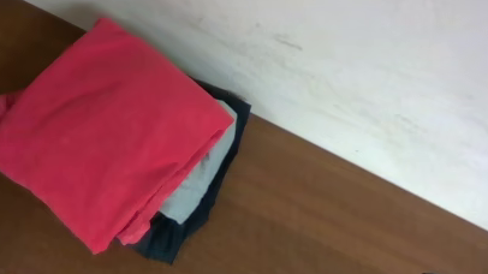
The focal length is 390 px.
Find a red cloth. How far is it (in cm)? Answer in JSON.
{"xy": [102, 137], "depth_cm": 44.4}
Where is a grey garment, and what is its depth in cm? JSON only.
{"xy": [180, 204], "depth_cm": 46.9}
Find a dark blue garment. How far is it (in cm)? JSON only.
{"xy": [159, 245], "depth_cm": 48.8}
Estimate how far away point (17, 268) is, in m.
0.463
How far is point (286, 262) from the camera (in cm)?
55.3
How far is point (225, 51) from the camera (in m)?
0.530
